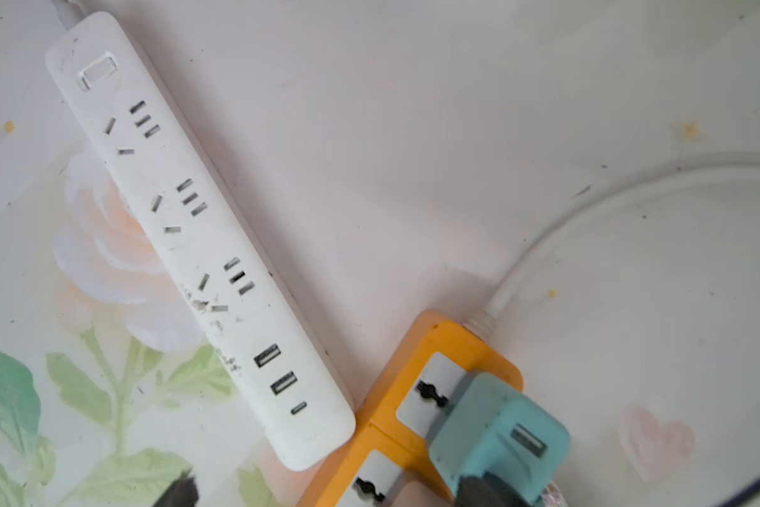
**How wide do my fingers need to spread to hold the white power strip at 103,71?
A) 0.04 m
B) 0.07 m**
A)

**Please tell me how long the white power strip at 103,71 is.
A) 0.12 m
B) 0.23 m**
B)

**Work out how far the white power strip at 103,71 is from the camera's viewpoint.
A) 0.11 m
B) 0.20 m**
B)

